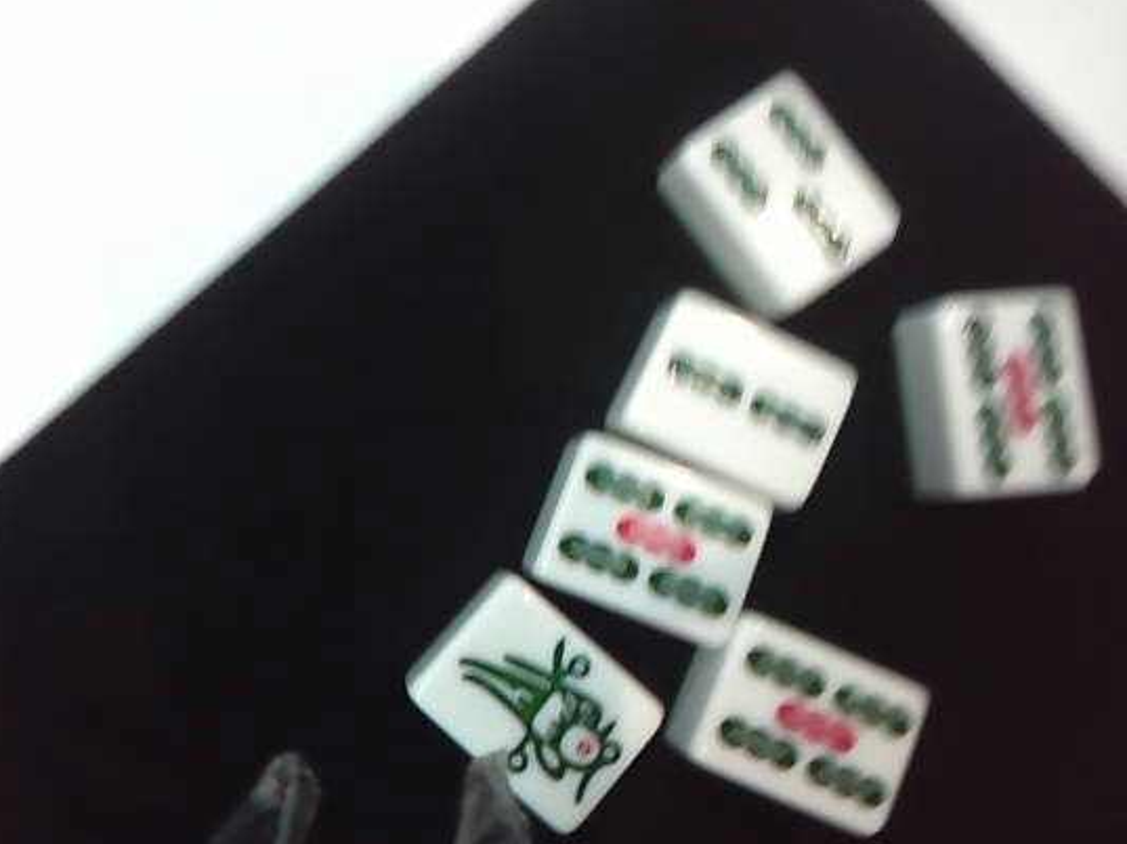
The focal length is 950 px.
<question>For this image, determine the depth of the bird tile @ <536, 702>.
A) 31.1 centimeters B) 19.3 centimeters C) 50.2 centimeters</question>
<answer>B) 19.3 centimeters</answer>
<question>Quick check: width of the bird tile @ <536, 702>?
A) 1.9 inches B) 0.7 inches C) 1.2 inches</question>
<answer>C) 1.2 inches</answer>
